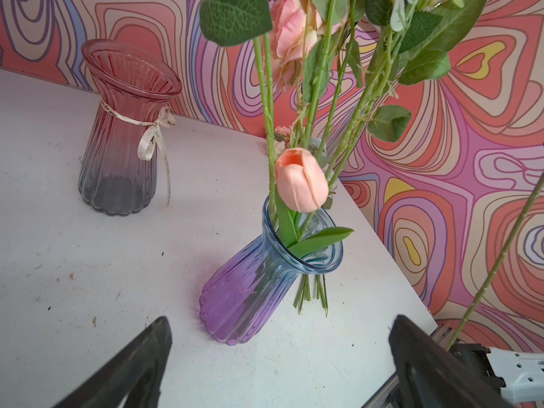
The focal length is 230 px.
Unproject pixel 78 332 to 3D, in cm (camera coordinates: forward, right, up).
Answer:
(27.5, -22.2, -13.8)

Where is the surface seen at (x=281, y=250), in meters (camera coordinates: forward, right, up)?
(0.207, 0.009, -0.039)

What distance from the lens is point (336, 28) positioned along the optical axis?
158 millimetres

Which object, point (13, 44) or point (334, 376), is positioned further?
point (13, 44)

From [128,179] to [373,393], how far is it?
53.6cm

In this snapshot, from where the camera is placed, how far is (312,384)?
1.211 feet

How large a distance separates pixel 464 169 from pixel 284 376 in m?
0.713

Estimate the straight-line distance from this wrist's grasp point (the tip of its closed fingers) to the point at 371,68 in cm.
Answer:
21.9

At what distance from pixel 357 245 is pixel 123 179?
1.998ft

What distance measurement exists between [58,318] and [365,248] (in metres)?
0.687

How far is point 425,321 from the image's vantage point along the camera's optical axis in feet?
2.064

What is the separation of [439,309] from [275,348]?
614mm

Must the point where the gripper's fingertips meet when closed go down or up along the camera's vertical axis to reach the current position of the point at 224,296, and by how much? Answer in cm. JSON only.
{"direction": "down", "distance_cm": 6.2}

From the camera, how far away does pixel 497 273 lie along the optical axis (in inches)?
23.23

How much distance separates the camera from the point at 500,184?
23.16 inches

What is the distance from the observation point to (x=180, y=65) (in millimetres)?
585

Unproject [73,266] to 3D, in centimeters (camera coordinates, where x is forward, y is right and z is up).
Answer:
(31.1, -25.9, -7.6)

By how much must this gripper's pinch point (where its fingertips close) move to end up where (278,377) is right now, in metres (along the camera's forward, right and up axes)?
(0.256, 0.008, -0.197)

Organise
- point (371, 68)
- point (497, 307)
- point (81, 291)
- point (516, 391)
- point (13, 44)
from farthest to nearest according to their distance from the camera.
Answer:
point (497, 307)
point (13, 44)
point (516, 391)
point (81, 291)
point (371, 68)

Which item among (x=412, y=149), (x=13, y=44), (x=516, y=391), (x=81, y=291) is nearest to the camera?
(x=81, y=291)

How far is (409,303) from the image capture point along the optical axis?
63.7 centimetres

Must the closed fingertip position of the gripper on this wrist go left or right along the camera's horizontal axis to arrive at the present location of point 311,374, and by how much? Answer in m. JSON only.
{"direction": "right", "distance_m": 0.063}

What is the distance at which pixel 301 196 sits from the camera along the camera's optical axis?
0.486 feet

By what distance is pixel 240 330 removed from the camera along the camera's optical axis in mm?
307

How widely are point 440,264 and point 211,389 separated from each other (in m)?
0.722

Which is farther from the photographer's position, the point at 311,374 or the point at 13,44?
the point at 13,44

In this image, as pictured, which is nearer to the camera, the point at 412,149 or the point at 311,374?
the point at 311,374
